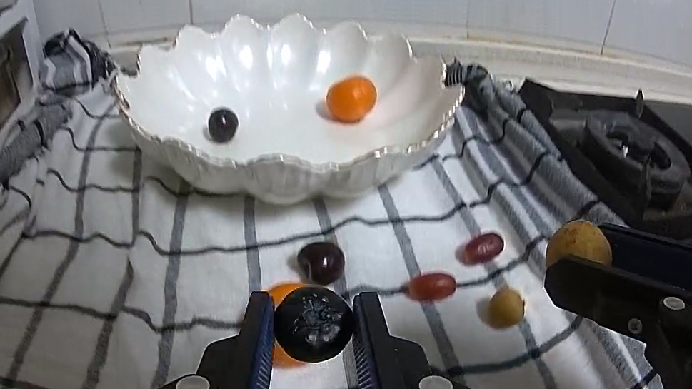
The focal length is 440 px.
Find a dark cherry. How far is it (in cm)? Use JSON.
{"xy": [319, 263], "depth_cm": 25.5}
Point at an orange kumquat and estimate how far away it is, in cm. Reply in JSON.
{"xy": [350, 98], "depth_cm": 38.2}
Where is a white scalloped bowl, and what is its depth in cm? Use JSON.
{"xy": [246, 58], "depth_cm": 44.8}
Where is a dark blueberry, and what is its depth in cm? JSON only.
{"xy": [313, 325], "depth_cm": 11.5}
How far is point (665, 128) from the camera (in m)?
0.37
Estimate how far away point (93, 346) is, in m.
0.22
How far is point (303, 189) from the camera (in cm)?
27.4
